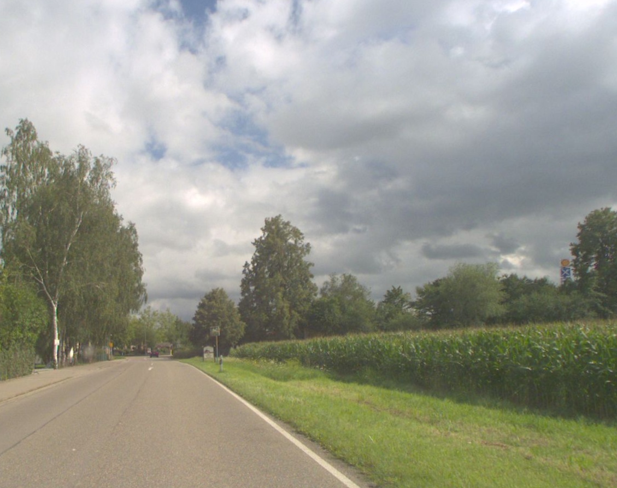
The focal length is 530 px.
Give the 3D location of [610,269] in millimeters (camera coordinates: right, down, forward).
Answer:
(42251, 4770, 91386)

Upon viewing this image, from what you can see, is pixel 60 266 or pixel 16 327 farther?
pixel 60 266

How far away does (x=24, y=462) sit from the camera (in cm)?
598

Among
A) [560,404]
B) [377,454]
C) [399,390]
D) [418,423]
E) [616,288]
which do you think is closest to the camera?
[377,454]

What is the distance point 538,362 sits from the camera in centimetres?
1457

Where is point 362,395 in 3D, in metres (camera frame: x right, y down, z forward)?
(1.44, 4.24, 15.40)

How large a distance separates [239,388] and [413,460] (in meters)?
11.1

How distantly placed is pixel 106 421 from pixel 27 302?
1602 cm

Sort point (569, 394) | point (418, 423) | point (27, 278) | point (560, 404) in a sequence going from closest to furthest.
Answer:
point (418, 423)
point (560, 404)
point (569, 394)
point (27, 278)

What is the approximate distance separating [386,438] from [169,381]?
15.1 m

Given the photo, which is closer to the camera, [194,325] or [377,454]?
[377,454]

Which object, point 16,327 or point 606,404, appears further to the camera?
point 16,327

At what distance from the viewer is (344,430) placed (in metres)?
8.52

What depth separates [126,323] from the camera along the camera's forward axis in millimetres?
53962

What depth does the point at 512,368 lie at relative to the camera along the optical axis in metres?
15.1

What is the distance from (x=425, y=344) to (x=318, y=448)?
1282 cm

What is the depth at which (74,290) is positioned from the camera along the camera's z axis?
112 feet

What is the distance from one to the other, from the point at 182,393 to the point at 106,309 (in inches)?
937

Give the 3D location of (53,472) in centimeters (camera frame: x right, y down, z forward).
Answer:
(-298, 261, 546)

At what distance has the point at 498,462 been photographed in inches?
259

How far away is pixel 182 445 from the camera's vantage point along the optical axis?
290 inches

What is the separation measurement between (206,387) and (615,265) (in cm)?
8714

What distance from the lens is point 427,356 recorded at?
19.5 metres
